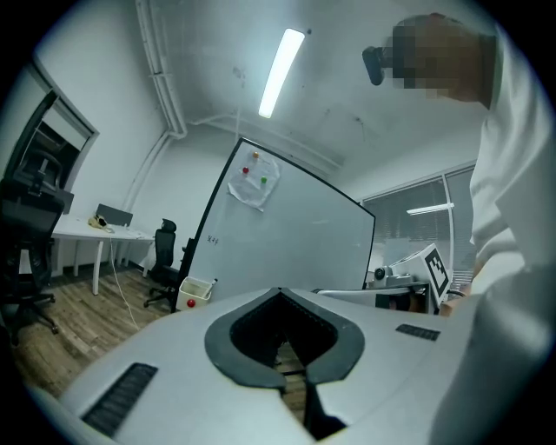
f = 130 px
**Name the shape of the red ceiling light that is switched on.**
The light is white, not red; it's a long, narrow strip.

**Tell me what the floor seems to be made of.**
Wood or wood-look planks

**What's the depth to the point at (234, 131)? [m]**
about 2.37m

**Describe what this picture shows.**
A fisheye view of an office-like room with a large whiteboard, desks and black office chairs, with a person in a white top at the right and a dark gripper in the foreground.

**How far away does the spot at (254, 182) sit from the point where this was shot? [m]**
about 0.63m

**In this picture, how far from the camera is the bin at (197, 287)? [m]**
about 0.46m

